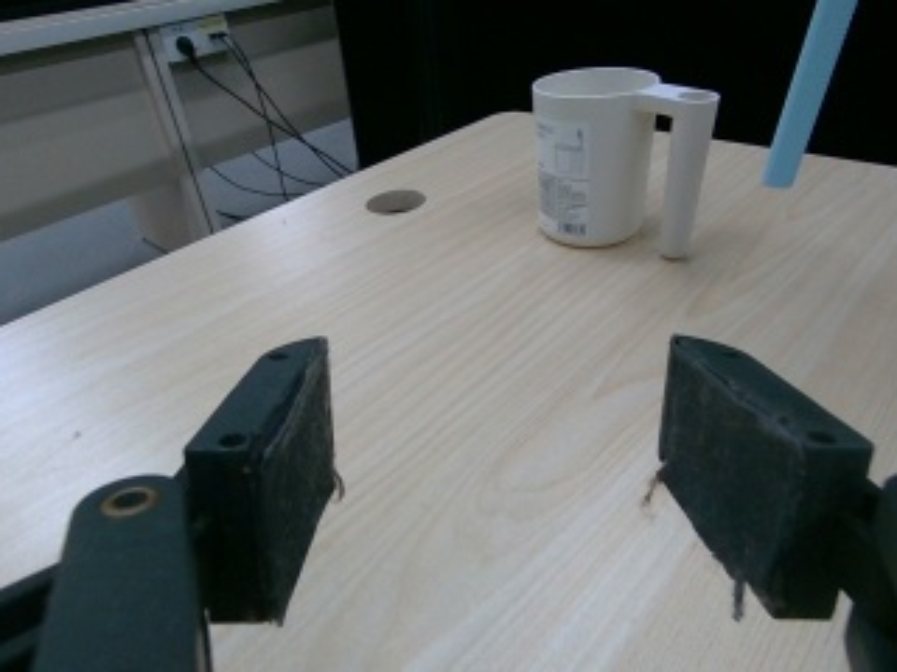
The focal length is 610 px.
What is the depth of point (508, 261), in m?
0.392
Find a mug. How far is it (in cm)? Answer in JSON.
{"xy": [598, 105], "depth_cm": 33.9}
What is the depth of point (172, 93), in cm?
138.2
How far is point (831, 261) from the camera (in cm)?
36.0
